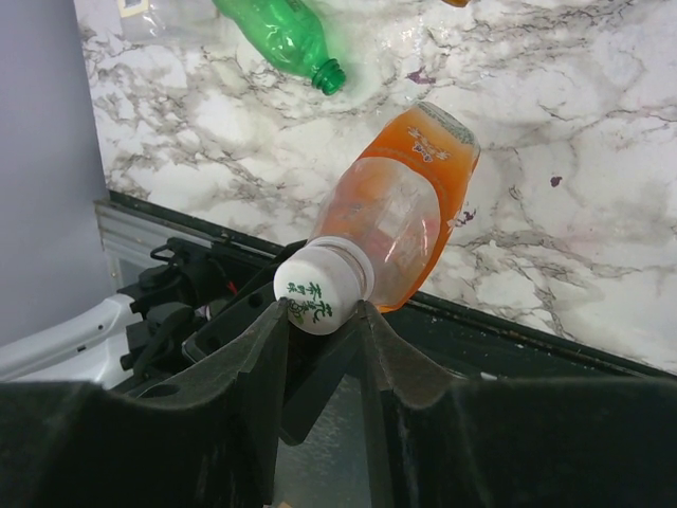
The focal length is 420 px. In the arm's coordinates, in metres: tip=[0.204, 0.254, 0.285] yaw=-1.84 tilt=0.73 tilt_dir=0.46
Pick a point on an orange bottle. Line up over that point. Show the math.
Orange bottle: pixel (384, 224)
Spot straight below the gripper: (325, 311)
Offset right in the image ≈ 0.002 m
Offset up in the image ≈ 0.021 m
Image right, in the arm's axes = (cos(yaw), sin(yaw)) = (cos(-1.84), sin(-1.84)) = (-0.266, -0.964)
Image up, in the arm's axes = (-sin(yaw), cos(yaw)) = (0.964, -0.266)
Move = offset right * image right + offset up * image up = 0.002 * (-0.266, -0.964) + 0.021 * (0.964, -0.266) = (0.020, -0.008) m
Goal = tip + move = (0.204, 0.254) + (0.020, -0.008) = (0.224, 0.246) m
Length of the move = sqrt(0.020^2 + (-0.008)^2) = 0.022 m
Lined up before the move (within 0.02 m)? 0.022 >= 0.02, so no
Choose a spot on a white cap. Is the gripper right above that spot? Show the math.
White cap: pixel (328, 275)
Spot straight below the gripper: (325, 311)
Offset right in the image ≈ 0.003 m
Offset up in the image ≈ 0.014 m
Image right, in the arm's axes = (cos(yaw), sin(yaw)) = (cos(-1.84), sin(-1.84)) = (-0.266, -0.964)
Image up, in the arm's axes = (-sin(yaw), cos(yaw)) = (0.964, -0.266)
Move = offset right * image right + offset up * image up = 0.003 * (-0.266, -0.964) + 0.014 * (0.964, -0.266) = (0.013, -0.007) m
Goal = tip + move = (0.204, 0.254) + (0.013, -0.007) = (0.217, 0.247) m
Length of the move = sqrt(0.013^2 + (-0.007)^2) = 0.015 m
Lined up (within 0.02 m)? 0.015 < 0.02, so yes
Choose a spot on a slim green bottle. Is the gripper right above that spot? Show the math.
Slim green bottle: pixel (282, 29)
Spot straight below the gripper: (325, 311)
Offset right in the image ≈ -0.180 m
Offset up in the image ≈ 0.135 m
Image right, in the arm's axes = (cos(yaw), sin(yaw)) = (cos(-1.84), sin(-1.84)) = (-0.266, -0.964)
Image up, in the arm's axes = (-sin(yaw), cos(yaw)) = (0.964, -0.266)
Move = offset right * image right + offset up * image up = -0.180 * (-0.266, -0.964) + 0.135 * (0.964, -0.266) = (0.178, 0.138) m
Goal = tip + move = (0.204, 0.254) + (0.178, 0.138) = (0.382, 0.392) m
Length of the move = sqrt(0.178^2 + 0.138^2) = 0.225 m
Lined up (within 0.02 m)? 0.225 >= 0.02, so no
